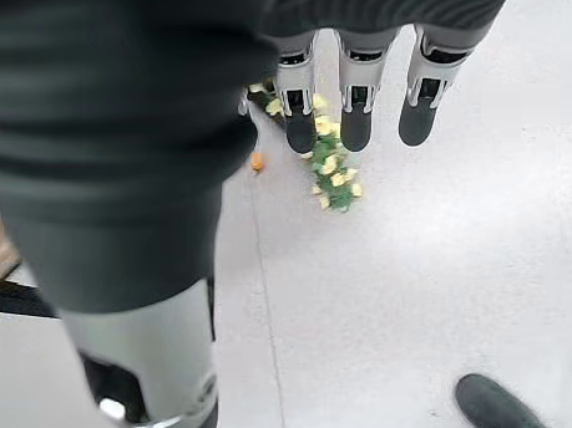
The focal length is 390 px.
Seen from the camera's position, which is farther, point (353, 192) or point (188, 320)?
point (353, 192)

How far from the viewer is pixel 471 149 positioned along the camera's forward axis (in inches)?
26.80

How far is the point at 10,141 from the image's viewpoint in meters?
0.051

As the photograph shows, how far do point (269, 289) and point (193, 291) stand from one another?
0.706 meters

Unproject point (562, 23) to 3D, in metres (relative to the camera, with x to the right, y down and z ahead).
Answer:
(0.480, -0.331, 0.688)

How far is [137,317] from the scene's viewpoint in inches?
2.44

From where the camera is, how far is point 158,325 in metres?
0.064

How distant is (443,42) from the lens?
121mm

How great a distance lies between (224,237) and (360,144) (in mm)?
651

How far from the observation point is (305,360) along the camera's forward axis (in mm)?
690

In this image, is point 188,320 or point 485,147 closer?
point 188,320

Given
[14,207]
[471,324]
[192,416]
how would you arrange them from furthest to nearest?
[471,324] → [192,416] → [14,207]

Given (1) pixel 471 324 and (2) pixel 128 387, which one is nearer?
(2) pixel 128 387

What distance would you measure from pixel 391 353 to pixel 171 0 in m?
0.666

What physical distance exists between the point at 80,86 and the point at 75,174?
0.011 m

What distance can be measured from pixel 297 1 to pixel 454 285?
63.2 centimetres

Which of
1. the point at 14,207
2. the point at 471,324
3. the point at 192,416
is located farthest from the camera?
the point at 471,324

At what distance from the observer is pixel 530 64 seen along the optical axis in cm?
68.7

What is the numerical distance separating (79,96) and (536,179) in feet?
2.360

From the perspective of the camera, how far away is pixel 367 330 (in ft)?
2.167

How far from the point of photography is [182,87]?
5.2 cm

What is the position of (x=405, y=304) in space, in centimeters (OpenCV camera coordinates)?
(20.2, 15.3, 64.7)

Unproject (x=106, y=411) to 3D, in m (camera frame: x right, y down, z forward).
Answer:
(-0.032, 0.035, 0.070)
